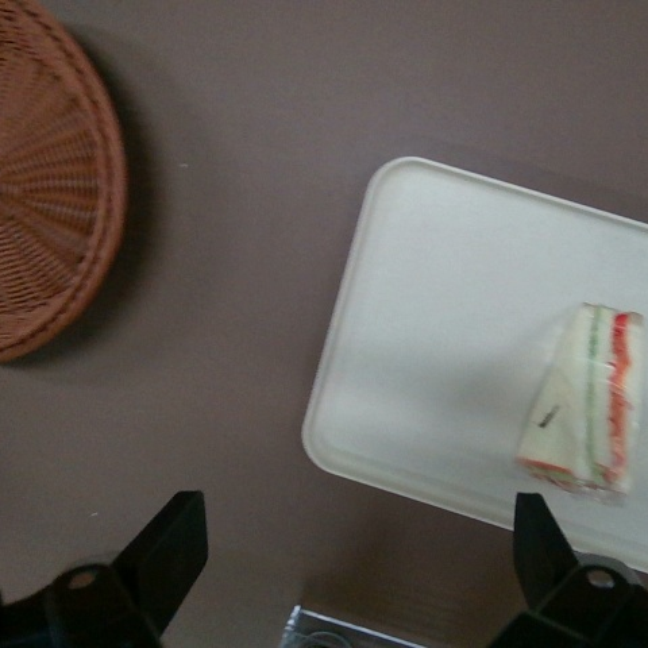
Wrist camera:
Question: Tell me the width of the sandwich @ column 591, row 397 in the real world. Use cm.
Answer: 7.5 cm

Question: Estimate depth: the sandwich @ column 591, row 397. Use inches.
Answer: 15.7 in

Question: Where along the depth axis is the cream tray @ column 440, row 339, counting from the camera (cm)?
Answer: 42.2 cm

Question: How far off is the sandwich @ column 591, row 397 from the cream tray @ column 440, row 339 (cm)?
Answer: 12.4 cm

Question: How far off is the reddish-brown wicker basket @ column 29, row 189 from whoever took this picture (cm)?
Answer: 42.5 cm

